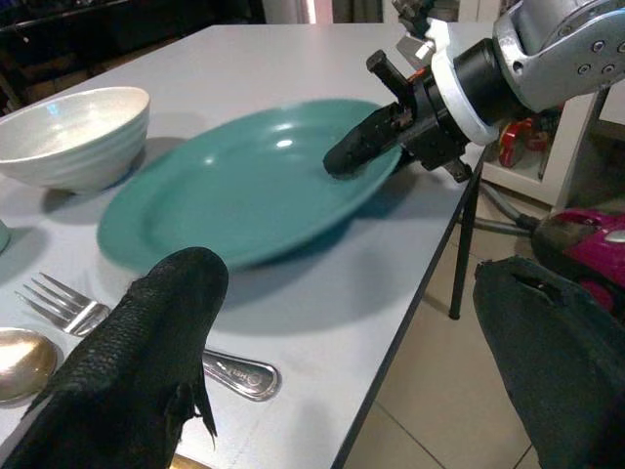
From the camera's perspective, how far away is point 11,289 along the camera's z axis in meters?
0.283

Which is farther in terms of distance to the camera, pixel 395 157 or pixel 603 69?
pixel 395 157

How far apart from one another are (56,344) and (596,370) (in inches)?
10.58

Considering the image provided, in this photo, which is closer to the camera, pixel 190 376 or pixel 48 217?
pixel 190 376

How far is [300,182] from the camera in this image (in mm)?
320

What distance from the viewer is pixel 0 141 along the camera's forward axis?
36.5 centimetres

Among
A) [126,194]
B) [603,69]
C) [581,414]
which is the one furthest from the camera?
[126,194]

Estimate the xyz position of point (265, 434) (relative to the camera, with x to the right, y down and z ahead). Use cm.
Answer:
(-2.3, 9.2, 18.2)

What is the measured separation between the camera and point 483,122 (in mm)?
225

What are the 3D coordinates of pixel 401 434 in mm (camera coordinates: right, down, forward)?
(174, 406, 806)

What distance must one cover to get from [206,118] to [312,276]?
295mm

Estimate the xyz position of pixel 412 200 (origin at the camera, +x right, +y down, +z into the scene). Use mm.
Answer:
(72, -25, 297)

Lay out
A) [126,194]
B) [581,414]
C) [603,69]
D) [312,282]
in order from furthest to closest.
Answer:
1. [126,194]
2. [312,282]
3. [603,69]
4. [581,414]

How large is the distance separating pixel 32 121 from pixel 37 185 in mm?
107

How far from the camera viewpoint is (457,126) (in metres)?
0.230

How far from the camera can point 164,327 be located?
6.7 cm

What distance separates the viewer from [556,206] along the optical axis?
3.727ft

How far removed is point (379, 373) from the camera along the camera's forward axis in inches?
8.06

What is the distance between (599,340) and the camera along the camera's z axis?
63 mm

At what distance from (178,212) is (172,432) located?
0.870ft

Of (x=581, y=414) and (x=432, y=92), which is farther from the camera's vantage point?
(x=432, y=92)

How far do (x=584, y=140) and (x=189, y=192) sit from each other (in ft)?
3.438

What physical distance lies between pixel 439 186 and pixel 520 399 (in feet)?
0.802
